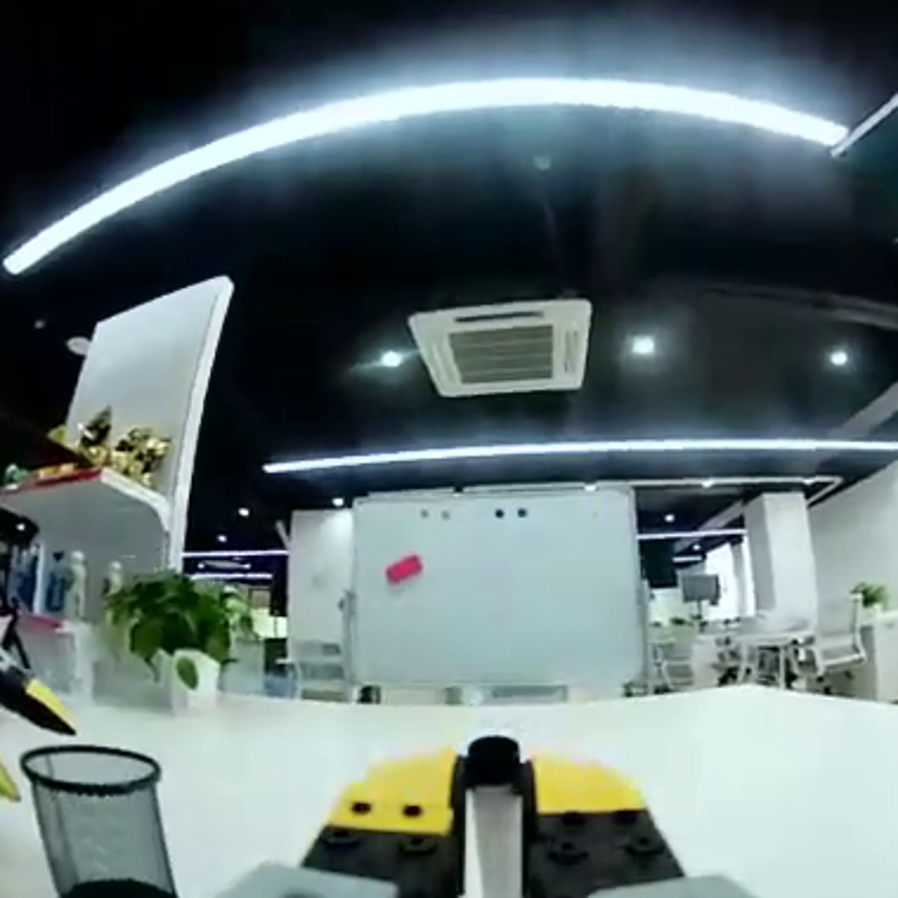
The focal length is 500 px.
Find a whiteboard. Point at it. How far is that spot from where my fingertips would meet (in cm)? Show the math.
Where the fingertips would meet: pixel (543, 719), depth ≈ 12.8 cm
Whiteboard: pixel (525, 594), depth ≈ 147.0 cm
Forward = object depth − fingertip depth = 147.0 − 12.8 = 134.2 cm
Right of the fingertips ≈ 5.9 cm
Down from the fingertips ≈ 17.6 cm
Distance = √(forward² + right² + down²) = √(134.2² + 5.9² + 17.6²) = 135.5 cm
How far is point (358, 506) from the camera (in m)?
1.56
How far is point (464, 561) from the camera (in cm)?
150.0
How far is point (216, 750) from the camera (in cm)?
57.6
